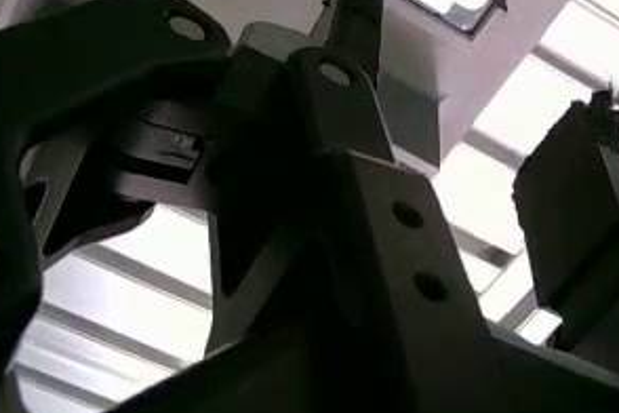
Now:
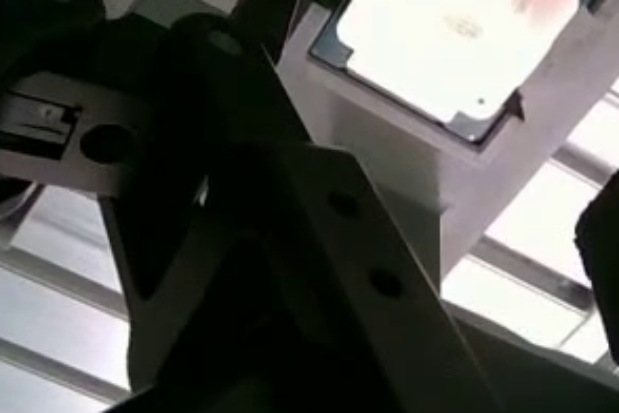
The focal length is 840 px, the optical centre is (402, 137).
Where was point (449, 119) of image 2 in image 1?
[446, 9]
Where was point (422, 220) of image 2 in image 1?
[423, 109]
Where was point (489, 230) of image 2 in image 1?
[478, 120]
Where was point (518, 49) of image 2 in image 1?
out of view
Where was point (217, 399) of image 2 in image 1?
on the gripper
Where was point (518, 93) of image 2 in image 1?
out of view
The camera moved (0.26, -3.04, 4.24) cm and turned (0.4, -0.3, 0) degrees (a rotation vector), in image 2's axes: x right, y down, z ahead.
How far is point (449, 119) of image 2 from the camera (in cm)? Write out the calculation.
Match in image 1: (446, 9)
Lens distortion: small
With the camera's turn undone = (446, 9) rotated by (-0.4, 0.3, 0) degrees = (450, 15)
Parallax in y = 15 - 119 = -104 px
Pixels from centre = 15 - 137 = -122 px
Depth = (focal length * move down - pixels from centre * move ahead) / parallax = (840 * (-3.04) - (-122) * 4.24) / (-104) = (-2553.6 - (-517.28)) / (-104) = -2036.32 / (-104) = 19.6 cm
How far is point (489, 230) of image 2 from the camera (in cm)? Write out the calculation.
Match in image 1: (478, 120)
Lens distortion: small
With the camera's turn undone = (478, 120) rotated by (-0.4, 0.3, 0) degrees = (482, 126)
Parallax in y = 126 - 230 = -104 px
Pixels from centre = 126 - 137 = -11 px
Depth = (focal length * move down - pixels from centre * move ahead) / parallax = (840 * (-3.04) - (-11) * 4.24) / (-104) = (-2553.6 - (-46.64)) / (-104) = -2506.96 / (-104) = 24.1 cm
